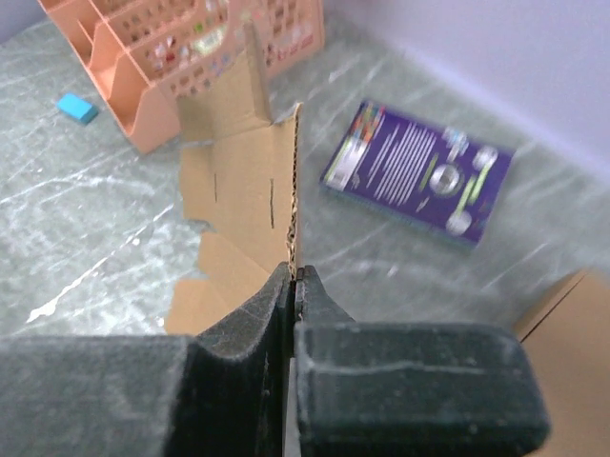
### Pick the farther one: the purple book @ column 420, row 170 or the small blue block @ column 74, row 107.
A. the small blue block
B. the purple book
A.

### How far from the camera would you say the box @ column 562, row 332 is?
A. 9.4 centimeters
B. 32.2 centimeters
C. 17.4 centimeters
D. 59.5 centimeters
B.

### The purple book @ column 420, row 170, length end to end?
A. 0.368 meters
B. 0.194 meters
B.

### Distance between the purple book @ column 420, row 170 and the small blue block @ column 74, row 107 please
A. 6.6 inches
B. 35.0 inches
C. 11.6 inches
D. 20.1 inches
D.

